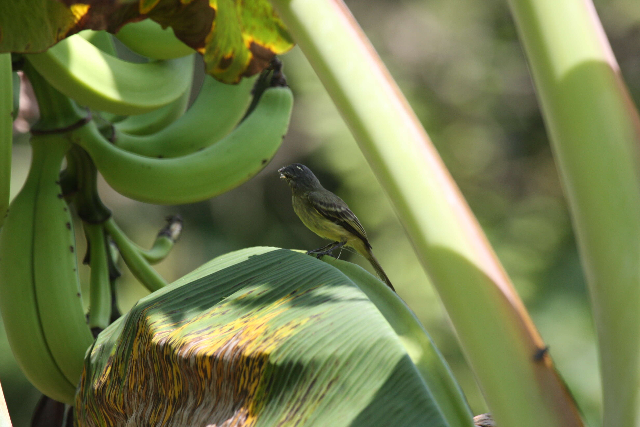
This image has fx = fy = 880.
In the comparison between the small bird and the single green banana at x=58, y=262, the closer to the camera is the single green banana.
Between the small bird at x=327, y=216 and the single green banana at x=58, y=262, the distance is 20 centimeters.
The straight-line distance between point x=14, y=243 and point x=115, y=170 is 8 centimeters.
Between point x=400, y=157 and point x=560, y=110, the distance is 7 centimeters.
